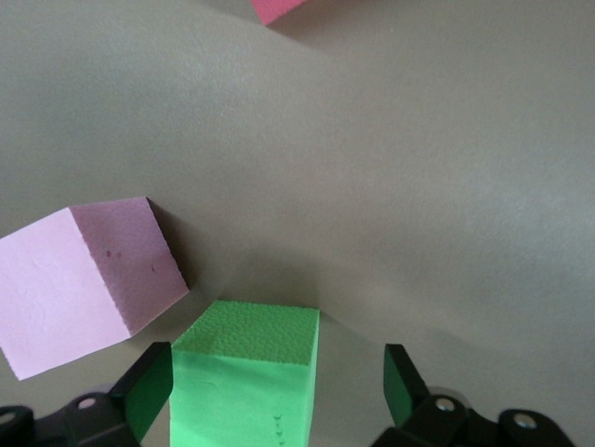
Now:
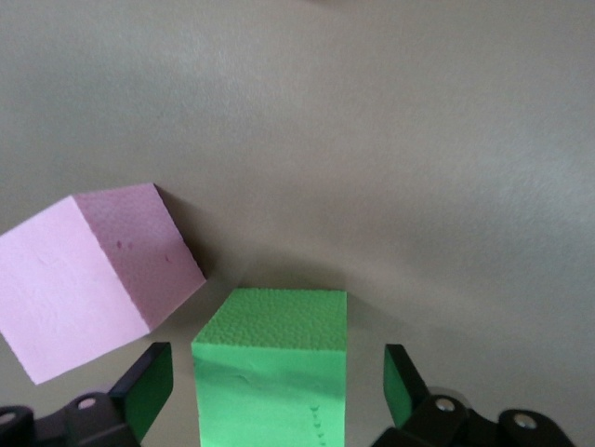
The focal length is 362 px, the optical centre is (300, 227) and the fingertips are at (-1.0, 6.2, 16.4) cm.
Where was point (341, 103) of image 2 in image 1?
[324, 136]
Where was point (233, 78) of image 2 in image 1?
[226, 106]
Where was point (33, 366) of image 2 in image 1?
[18, 363]
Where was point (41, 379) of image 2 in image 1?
[24, 375]
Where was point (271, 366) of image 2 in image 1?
[240, 375]
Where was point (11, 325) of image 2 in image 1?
[1, 323]
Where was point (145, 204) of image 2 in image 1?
[136, 216]
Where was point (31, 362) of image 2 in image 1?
[16, 359]
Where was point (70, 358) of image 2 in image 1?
[54, 356]
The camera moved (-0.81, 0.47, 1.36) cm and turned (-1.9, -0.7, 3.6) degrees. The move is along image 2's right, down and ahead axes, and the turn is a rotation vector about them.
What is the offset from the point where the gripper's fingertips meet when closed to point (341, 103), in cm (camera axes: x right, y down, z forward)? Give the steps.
Same point in image 1: (324, 136)
Lens distortion: small
Corrected for the turn = (324, 136) rotated by (1.9, 0.7, -3.6) degrees = (322, 122)
Shift in x = 322 − 341 = -19 px
Pixels from centre = 322 − 300 = 22 px
Depth = (focal length × move right − pixels from centre × move ahead) / shift = (362 × (-0.81) − 22 × 1.36) / (-19) = (-293.22 − 29.92) / (-19) = -323.14 / (-19) = 17.0 cm
Right of the camera = (x − centre x) × depth / focal length = (341 − 300) × 17.0 / 362 = 1.9 cm
Down from the camera = (y − centre y) × depth / focal length = (103 − 227) × 17.0 / 362 = -5.8 cm
From the fingertips = (right, down, depth) − fingertips = (1.9, -5.8, 17.0) − (-1.0, 6.2, 16.4) = (2.9, -12.0, 0.6) cm
Between the fingers? no
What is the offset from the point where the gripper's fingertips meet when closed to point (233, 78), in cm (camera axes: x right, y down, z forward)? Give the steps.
Same point in image 1: (226, 106)
Lens distortion: small
Corrected for the turn = (226, 106) rotated by (1.9, 0.7, -3.6) degrees = (222, 98)
Shift in y = 98 − 78 = 20 px
Pixels from centre = 98 − 227 = -129 px
Depth = (focal length × move down − pixels from centre × move ahead) / shift = (362 × 0.47 − (-129) × 1.36) / 20 = (170.14 − (-175.44)) / 20 = 345.58 / 20 = 17.3 cm
Right of the camera = (x − centre x) × depth / focal length = (233 − 300) × 17.3 / 362 = -3.2 cm
Down from the camera = (y − centre y) × depth / focal length = (78 − 227) × 17.3 / 362 = -7.1 cm
From the fingertips = (right, down, depth) − fingertips = (-3.2, -7.1, 17.3) − (-1.0, 6.2, 16.4) = (-2.2, -13.3, 0.9) cm
Between the fingers? no
